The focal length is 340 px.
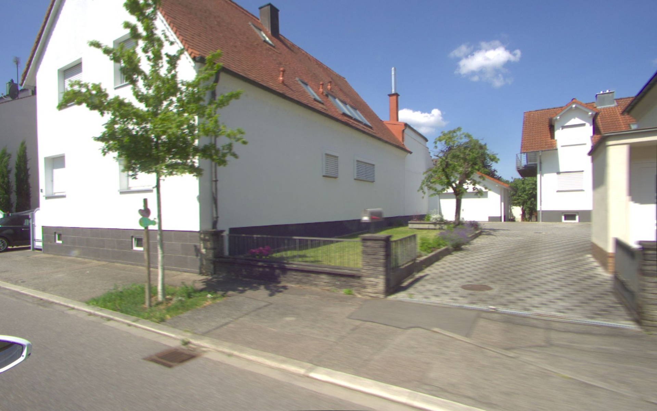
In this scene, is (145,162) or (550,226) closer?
(145,162)

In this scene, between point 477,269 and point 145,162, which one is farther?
point 477,269

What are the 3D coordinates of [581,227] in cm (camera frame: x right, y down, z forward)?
(1358, 81, 1807)

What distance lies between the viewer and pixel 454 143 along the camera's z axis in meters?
12.4

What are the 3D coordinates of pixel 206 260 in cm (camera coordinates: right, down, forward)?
(-281, 107, 773)

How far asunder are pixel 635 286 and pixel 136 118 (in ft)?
25.1

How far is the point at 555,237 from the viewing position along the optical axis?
43.7 feet

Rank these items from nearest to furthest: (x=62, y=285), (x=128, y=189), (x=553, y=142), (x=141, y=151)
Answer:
(x=141, y=151) < (x=62, y=285) < (x=128, y=189) < (x=553, y=142)

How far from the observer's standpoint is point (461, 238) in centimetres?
1030

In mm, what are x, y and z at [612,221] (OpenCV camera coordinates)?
(5495, 181, 6521)

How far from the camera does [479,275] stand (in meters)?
7.01

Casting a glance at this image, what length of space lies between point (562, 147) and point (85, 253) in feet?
85.1

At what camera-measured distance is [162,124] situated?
17.9 ft

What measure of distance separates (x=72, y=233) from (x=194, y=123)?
331 inches

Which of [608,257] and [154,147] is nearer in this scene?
[154,147]

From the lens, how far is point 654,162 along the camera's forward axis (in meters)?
6.72

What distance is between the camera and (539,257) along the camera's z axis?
908 centimetres

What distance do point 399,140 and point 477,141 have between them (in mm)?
5765

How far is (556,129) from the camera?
21920 millimetres

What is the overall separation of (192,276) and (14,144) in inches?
828

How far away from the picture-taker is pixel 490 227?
1913cm

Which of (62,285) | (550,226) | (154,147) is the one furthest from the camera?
(550,226)

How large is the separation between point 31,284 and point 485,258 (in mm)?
10785
